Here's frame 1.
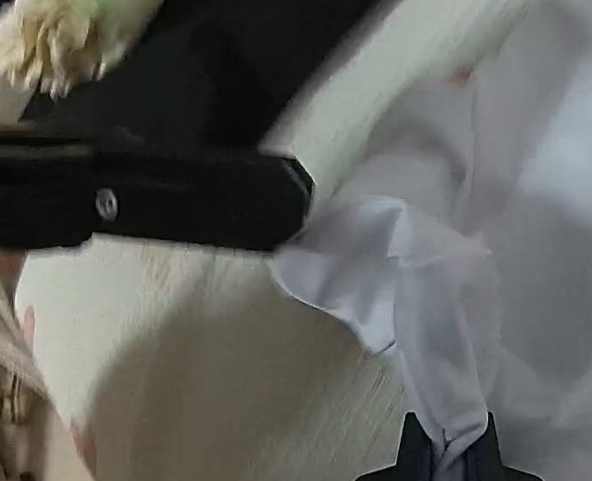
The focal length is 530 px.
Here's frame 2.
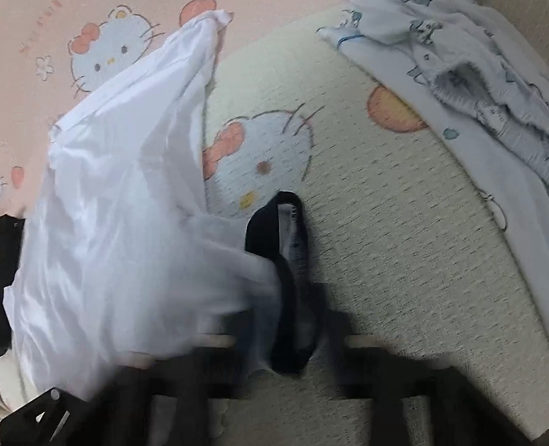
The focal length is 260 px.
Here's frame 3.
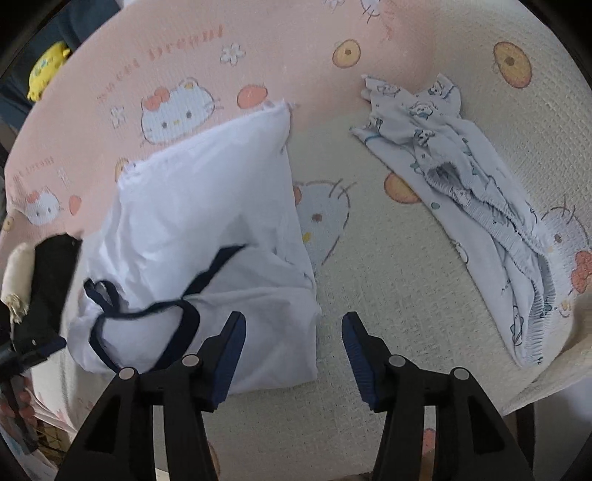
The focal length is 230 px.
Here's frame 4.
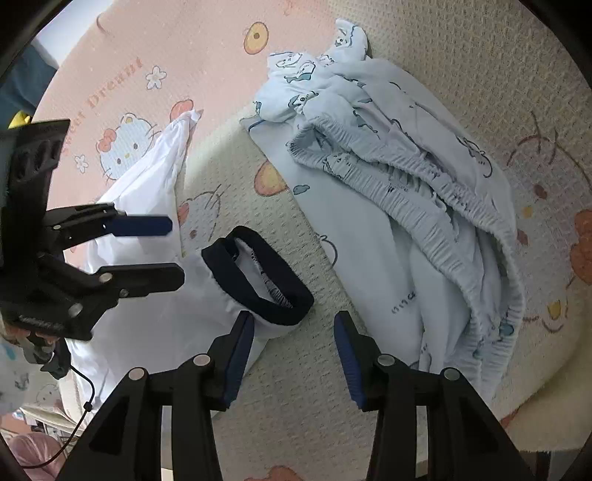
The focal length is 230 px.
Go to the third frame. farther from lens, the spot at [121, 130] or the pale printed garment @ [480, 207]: spot at [121, 130]
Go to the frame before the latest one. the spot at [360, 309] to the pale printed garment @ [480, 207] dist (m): 0.18
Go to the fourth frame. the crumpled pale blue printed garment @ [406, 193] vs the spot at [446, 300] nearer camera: spot at [446, 300]
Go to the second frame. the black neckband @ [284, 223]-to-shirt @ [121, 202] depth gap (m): 0.06
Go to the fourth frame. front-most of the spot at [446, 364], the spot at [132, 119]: spot at [446, 364]
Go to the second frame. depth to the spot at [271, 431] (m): 0.12
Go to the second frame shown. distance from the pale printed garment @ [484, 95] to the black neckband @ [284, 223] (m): 0.16
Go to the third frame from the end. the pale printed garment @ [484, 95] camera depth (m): 0.12
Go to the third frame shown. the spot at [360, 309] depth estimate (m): 0.19
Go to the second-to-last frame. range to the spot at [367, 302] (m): 0.19
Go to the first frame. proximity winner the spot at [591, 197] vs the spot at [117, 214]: spot at [117, 214]
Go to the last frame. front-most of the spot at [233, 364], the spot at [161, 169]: spot at [233, 364]
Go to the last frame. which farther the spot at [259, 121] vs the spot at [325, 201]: spot at [259, 121]
